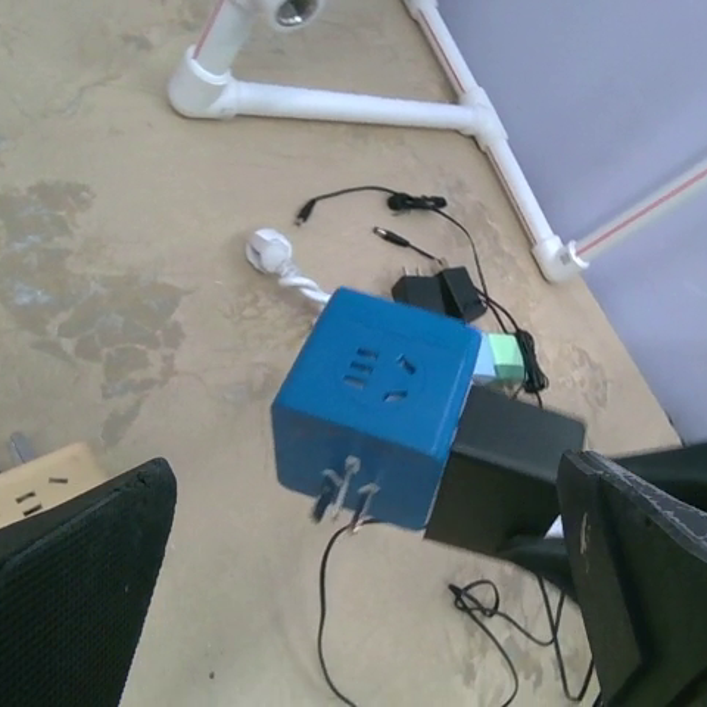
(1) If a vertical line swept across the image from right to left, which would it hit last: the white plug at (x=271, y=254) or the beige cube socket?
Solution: the beige cube socket
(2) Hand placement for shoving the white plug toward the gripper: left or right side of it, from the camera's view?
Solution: left
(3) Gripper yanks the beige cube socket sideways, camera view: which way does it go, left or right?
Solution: right
